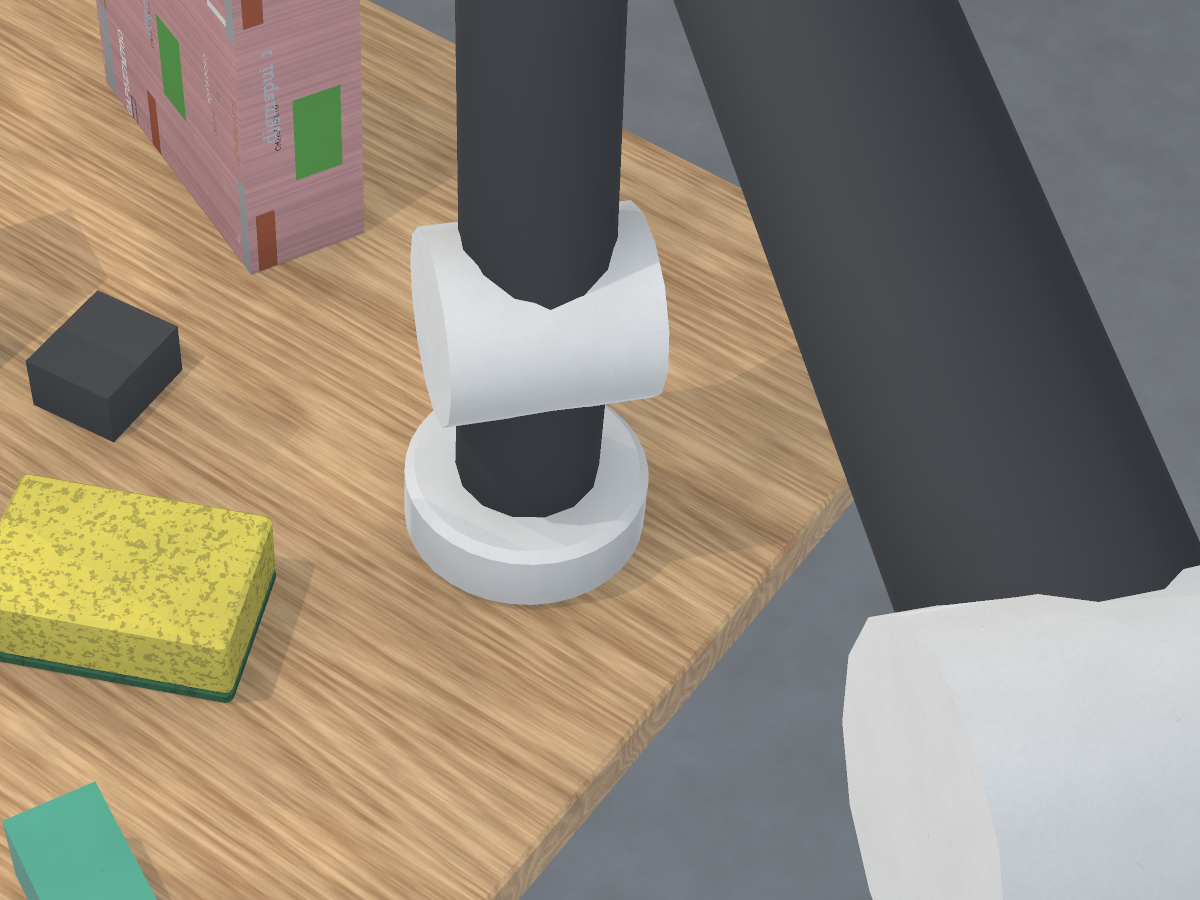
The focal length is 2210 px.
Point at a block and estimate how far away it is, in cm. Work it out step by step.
Pixel: (104, 365)
Opposite edges: (56, 415), (151, 315)
Size in the image = √((151 − 56)² + (415 − 315)²) = 138 px
Physical size ≈ 6.1 cm
Distance = focal length × physical size ÷ size in the image = 2210 × 6.1 ÷ 138 = 97.7 cm
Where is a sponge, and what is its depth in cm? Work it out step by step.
Pixel: (132, 587)
Opposite edges: (113, 682), (147, 495)
Size in the image = √((147 − 113)² + (682 − 495)²) = 190 px
Physical size ≈ 7.8 cm
Distance = focal length × physical size ÷ size in the image = 2210 × 7.8 ÷ 190 = 90.7 cm
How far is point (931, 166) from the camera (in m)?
0.458
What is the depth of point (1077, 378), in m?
0.434
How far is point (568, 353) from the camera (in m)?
0.840
